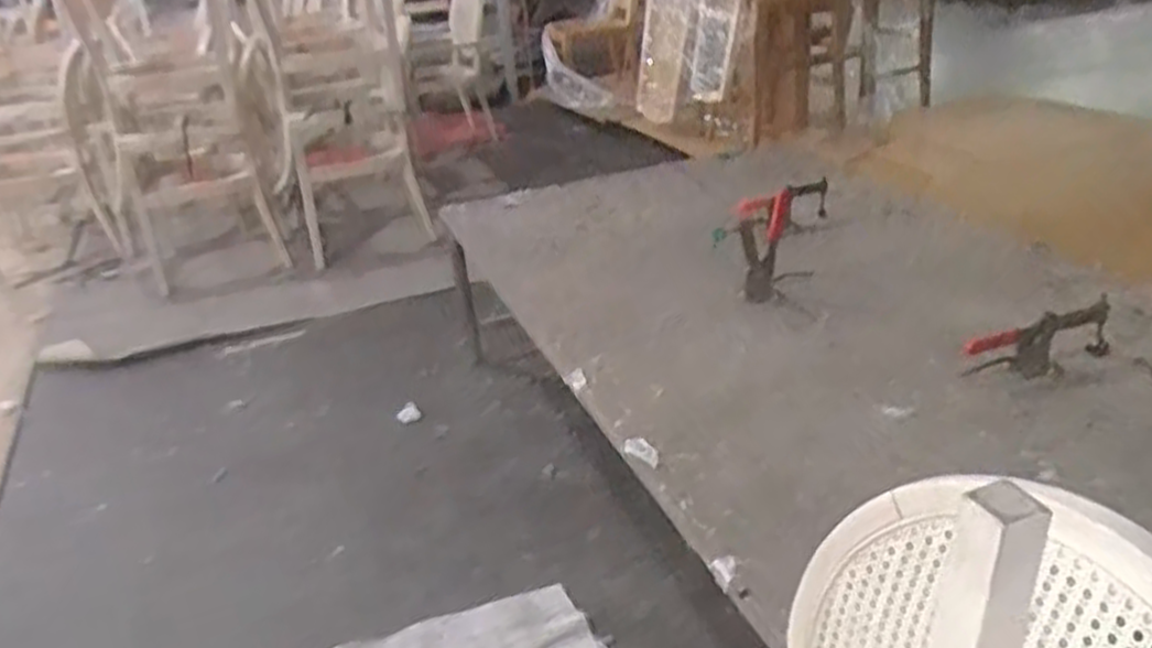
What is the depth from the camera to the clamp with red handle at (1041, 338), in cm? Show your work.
Edge pixels: (962, 373), (1104, 326)
True span across the line of sight ~ 26.5 cm
Apparent span = sqrt((1104 - 962)**2 + (373 - 326)**2) = 150 px
Focal length ~ 870 px
Depth = focal length * true span / apparent span = 870 * 26.5 / 150 = 153.7 cm
